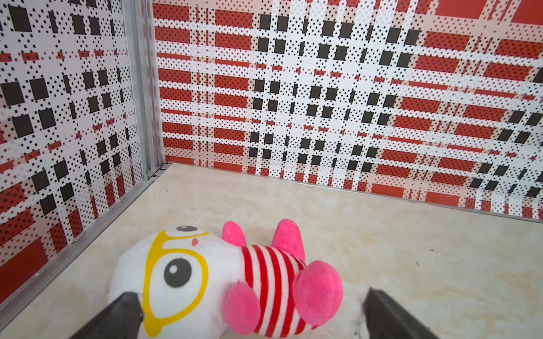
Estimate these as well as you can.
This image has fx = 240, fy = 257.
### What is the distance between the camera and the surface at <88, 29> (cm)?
approx. 31.6 cm

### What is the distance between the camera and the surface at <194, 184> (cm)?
approx. 43.7 cm

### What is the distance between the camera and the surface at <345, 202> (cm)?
approx. 45.7 cm

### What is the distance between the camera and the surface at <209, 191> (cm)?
approx. 42.6 cm

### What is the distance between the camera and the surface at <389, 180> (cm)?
approx. 54.4 cm

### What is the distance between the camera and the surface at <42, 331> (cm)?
approx. 19.7 cm

